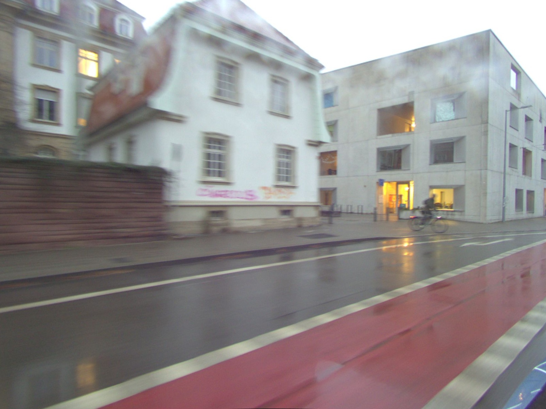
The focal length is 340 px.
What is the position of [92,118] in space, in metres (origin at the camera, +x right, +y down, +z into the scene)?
(-10.65, -4.88, 19.97)

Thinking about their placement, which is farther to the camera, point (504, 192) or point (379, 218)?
point (504, 192)

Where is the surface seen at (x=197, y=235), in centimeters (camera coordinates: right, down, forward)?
(-278, 111, 1245)

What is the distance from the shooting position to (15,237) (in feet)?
28.5

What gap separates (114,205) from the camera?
33.7ft

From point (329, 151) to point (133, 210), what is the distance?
28511 mm

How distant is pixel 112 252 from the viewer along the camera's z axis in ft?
29.3

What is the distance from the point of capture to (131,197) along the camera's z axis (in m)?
10.6

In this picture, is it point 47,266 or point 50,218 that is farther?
point 50,218

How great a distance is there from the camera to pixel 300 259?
16.8 m

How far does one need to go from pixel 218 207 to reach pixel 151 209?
3127mm

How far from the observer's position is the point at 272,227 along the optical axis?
51.0ft

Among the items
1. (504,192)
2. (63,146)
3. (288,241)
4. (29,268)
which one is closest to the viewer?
(29,268)

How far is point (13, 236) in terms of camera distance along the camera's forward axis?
28.4 ft

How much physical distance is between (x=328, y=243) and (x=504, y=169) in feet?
72.4

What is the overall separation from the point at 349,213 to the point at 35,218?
82.7 ft

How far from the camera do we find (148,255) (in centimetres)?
874

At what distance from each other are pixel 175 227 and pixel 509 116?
26820 mm

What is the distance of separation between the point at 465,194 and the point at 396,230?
12512 mm

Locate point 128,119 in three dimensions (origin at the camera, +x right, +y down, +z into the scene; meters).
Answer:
(-5.74, -3.26, 13.46)

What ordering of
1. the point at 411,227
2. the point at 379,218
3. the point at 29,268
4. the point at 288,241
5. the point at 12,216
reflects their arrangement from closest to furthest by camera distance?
the point at 29,268
the point at 12,216
the point at 288,241
the point at 411,227
the point at 379,218

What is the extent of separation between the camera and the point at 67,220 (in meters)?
9.48

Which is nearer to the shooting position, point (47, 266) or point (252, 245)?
point (47, 266)
